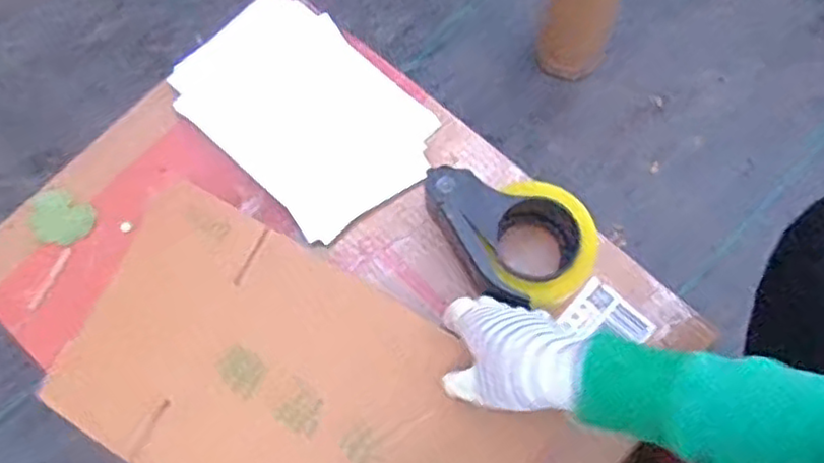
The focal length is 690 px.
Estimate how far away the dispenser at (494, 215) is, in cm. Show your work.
Opposite edges: (435, 222), (595, 222)
Physical span ~ 14.8 cm
Apparent span = 595 - 435 = 160 px
Depth = focal length * physical span / apparent span = 690 * 14.8 / 160 = 63.8 cm
